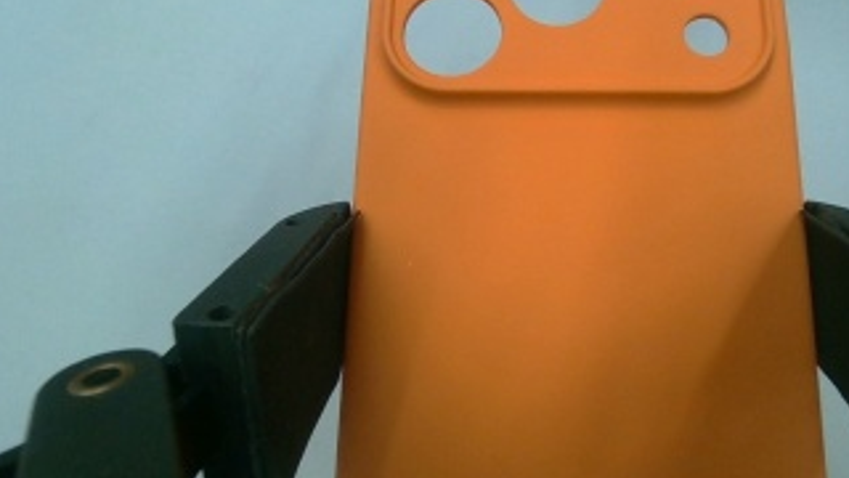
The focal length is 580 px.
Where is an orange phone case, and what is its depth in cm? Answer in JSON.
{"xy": [579, 365], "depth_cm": 8.1}
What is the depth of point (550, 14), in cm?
23.5
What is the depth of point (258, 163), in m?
0.217
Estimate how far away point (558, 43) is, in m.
0.090
